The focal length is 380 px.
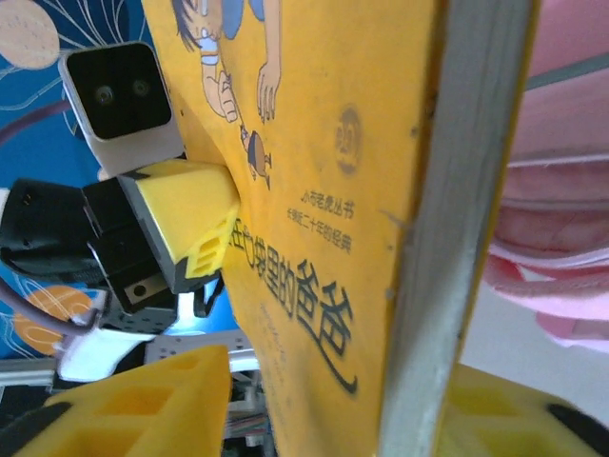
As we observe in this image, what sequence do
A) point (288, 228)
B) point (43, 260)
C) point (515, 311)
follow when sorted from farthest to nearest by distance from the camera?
point (515, 311)
point (43, 260)
point (288, 228)

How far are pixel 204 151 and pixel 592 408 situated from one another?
1.050 ft

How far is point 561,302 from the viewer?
23.0cm

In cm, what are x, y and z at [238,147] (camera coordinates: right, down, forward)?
(-1.9, -2.4, 10.9)

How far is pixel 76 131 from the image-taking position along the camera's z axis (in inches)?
23.43

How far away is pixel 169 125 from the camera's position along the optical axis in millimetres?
201

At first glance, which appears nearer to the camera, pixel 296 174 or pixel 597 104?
pixel 296 174

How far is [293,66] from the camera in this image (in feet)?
0.22

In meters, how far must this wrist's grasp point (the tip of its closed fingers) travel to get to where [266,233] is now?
0.04

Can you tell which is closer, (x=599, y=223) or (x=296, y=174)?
(x=296, y=174)

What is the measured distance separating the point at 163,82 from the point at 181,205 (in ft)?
0.30

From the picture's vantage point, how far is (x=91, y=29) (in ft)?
1.97

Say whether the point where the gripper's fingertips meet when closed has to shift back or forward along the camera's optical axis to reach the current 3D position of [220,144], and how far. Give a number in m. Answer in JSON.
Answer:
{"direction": "forward", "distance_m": 0.031}

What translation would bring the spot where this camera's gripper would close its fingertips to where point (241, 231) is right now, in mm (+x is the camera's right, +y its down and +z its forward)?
(-22, -33, 35)

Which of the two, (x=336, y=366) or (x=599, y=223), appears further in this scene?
(x=599, y=223)

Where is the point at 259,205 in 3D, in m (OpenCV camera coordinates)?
(-0.012, -0.006, 0.103)

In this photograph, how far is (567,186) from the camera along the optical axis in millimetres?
241

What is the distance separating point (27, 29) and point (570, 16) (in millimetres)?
679

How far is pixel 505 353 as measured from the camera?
1.130 ft

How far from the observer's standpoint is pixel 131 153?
0.19m

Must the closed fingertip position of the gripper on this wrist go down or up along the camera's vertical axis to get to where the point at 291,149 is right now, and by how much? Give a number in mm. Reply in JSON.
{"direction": "up", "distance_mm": 49}

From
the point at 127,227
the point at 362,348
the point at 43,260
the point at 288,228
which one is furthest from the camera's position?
the point at 43,260

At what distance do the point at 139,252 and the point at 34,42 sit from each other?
570mm

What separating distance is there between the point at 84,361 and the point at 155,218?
1.211 ft

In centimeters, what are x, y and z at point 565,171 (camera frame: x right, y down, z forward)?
(17.2, -3.7, 24.3)

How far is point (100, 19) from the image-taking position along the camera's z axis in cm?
60.1

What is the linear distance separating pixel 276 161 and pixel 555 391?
330 mm
